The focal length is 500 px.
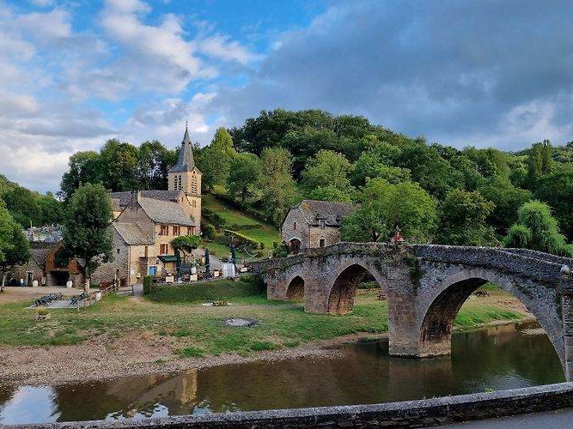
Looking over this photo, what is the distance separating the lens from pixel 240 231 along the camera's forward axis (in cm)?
6852

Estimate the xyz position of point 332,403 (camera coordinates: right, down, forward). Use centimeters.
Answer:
(174, 726, 1909)

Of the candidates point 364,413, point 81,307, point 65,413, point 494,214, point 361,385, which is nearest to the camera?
point 364,413

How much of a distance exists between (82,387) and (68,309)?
13.1 meters

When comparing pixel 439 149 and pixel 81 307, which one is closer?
pixel 81 307

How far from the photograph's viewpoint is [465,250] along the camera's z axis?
76.3 feet

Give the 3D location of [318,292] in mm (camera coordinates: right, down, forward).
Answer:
(2257, 5521, 35362)

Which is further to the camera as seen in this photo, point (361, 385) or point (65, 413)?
point (361, 385)

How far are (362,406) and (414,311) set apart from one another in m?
18.2

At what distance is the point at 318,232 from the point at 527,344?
78.4 feet

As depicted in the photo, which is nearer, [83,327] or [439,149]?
[83,327]

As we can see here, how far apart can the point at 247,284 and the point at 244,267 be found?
553 centimetres

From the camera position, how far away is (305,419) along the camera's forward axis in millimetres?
8565

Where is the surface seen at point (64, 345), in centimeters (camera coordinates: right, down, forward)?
(-1136, 669, 2532)

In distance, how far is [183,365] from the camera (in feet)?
78.5

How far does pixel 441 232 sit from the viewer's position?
1865 inches

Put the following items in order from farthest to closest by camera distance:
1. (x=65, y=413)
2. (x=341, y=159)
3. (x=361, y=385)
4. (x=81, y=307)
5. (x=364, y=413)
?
(x=341, y=159) → (x=81, y=307) → (x=361, y=385) → (x=65, y=413) → (x=364, y=413)

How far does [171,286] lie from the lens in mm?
39492

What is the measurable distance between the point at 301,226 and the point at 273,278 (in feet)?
34.3

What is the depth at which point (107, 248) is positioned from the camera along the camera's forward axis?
1488 inches

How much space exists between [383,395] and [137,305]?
2070cm

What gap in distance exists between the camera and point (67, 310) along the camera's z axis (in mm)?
31829

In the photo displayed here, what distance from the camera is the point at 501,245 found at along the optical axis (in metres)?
45.5
